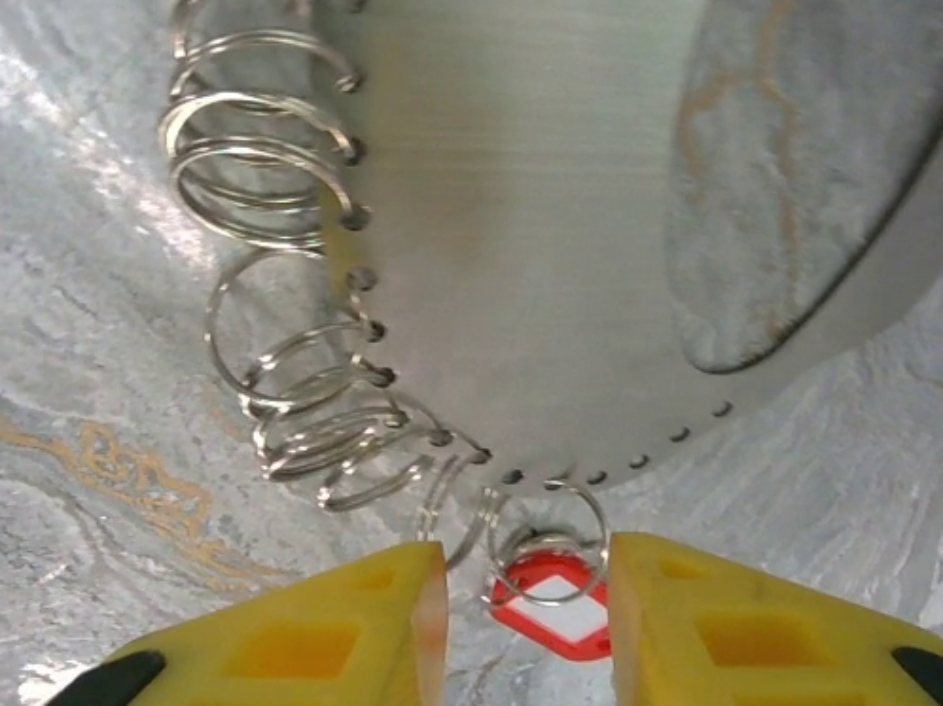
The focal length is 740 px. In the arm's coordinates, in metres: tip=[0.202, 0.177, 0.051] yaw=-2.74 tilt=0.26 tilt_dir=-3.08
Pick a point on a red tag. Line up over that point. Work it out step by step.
Red tag: at (548, 617)
Spot straight below the gripper: (468, 385)
Offset right in the picture: about 0.015 m
Offset up in the picture: about -0.072 m
Picture right, in the arm's axes = (cos(yaw), sin(yaw)) = (cos(-2.74), sin(-2.74)) = (-0.920, -0.391)
Picture up, in the arm's axes = (-sin(yaw), cos(yaw)) = (0.391, -0.920)
Move = offset right * picture right + offset up * picture up = 0.015 * (-0.920, -0.391) + (-0.072) * (0.391, -0.920) = (-0.042, 0.060) m
Target = tip + move = (0.202, 0.177) + (-0.042, 0.060) = (0.160, 0.237) m
Distance to move = sqrt((-0.042)^2 + 0.060^2) = 0.073 m
Lined up already (within 0.02 m)? 0.073 >= 0.02, so no
